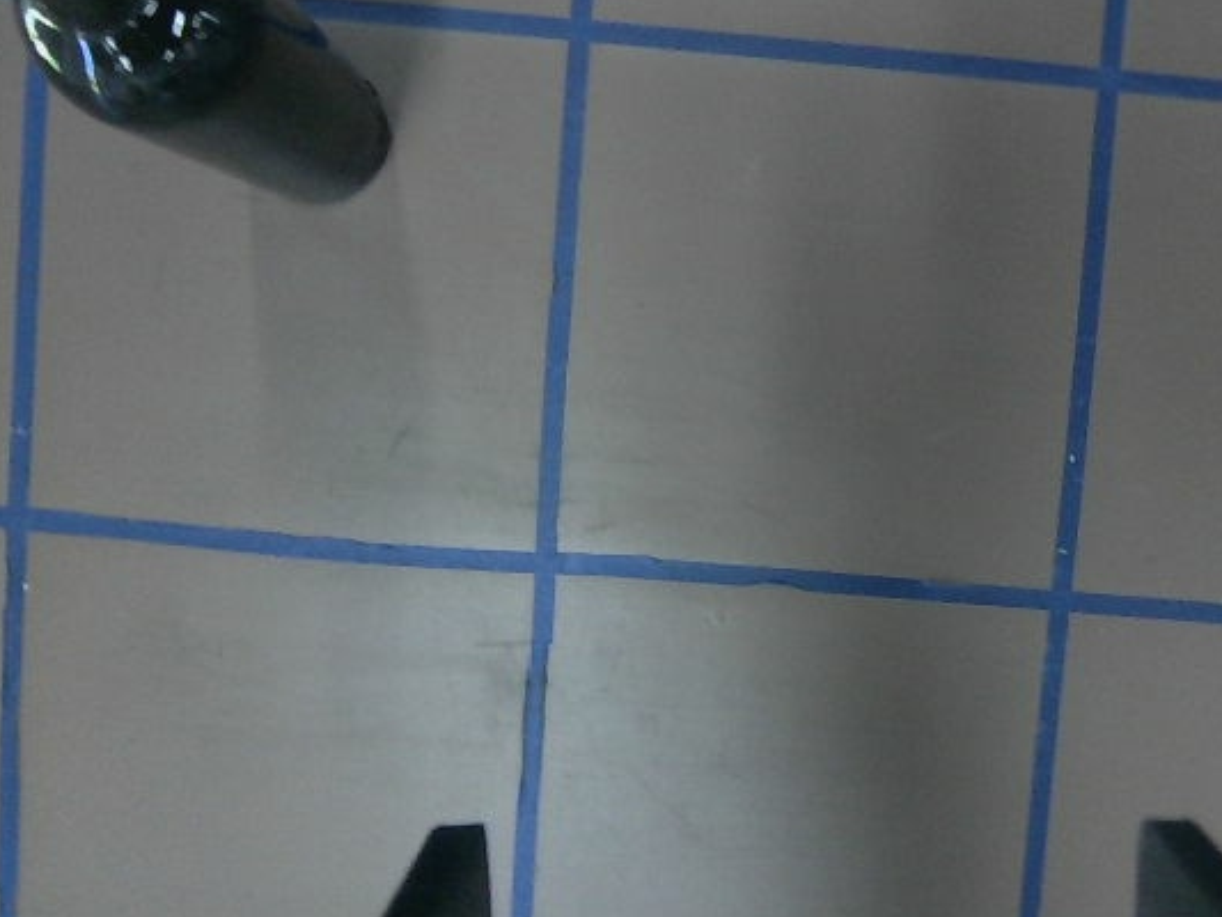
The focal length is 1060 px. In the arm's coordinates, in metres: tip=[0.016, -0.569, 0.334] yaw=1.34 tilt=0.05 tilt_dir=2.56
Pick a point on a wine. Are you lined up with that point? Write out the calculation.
Wine: at (200, 51)
Where the gripper would land: (738, 550)
Offset right in the image ≈ -0.164 m
Offset up in the image ≈ 0.173 m
Image right, in the arm's axes = (cos(yaw), sin(yaw)) = (cos(1.34), sin(1.34)) = (0.229, 0.973)
Image up, in the arm's axes = (-sin(yaw), cos(yaw)) = (-0.973, 0.229)
Move = offset right × image right + offset up × image up = -0.164 × (0.229, 0.973) + 0.173 × (-0.973, 0.229) = (-0.206, -0.120) m
New position = tip + move = (0.016, -0.569) + (-0.206, -0.120) = (-0.190, -0.689) m
Distance to move = √((-0.206)² + (-0.120)²) = 0.238 m
Lined up (within 0.02 m)? 0.238 ≥ 0.02, so no
